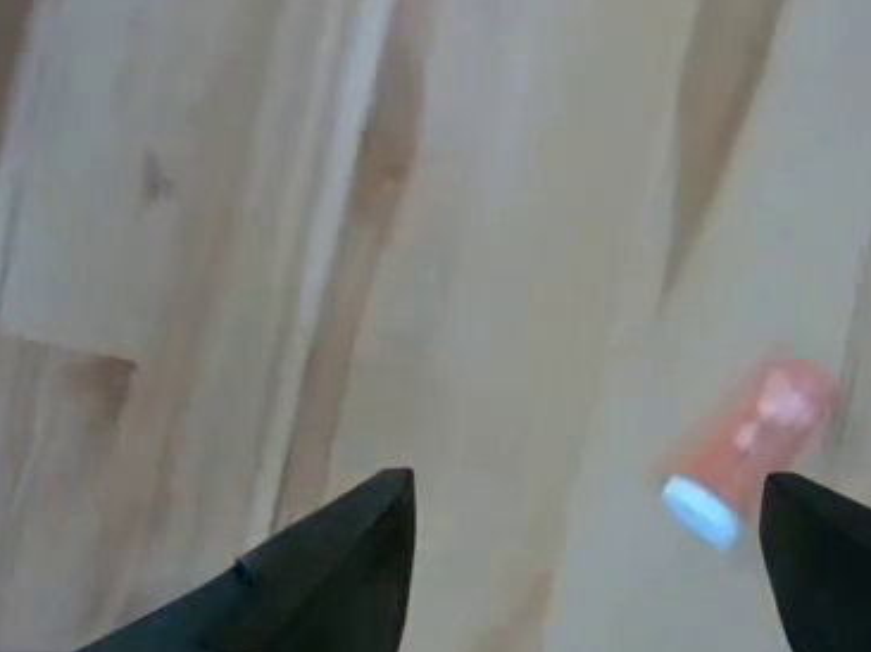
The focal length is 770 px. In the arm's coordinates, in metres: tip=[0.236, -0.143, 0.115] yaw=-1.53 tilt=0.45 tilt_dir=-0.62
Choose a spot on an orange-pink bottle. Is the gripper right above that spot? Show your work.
Orange-pink bottle: pixel (748, 446)
Where the gripper would land: (447, 440)
Gap right in the image ≈ 0.106 m
Gap up in the image ≈ -0.005 m
Image right, in the arm's axes = (cos(yaw), sin(yaw)) = (cos(-1.53), sin(-1.53)) = (0.041, -0.999)
Image up, in the arm's axes = (-sin(yaw), cos(yaw)) = (0.999, 0.041)
Move = gap right · image right + gap up · image up = 0.106 · (0.041, -0.999) + (-0.005) · (0.999, 0.041) = (-0.001, -0.106) m
New position = tip + move = (0.236, -0.143) + (-0.001, -0.106) = (0.235, -0.249) m
Distance to move = √((-0.001)² + (-0.106)²) = 0.106 m
Lined up (within 0.02 m)? 0.106 ≥ 0.02, so no
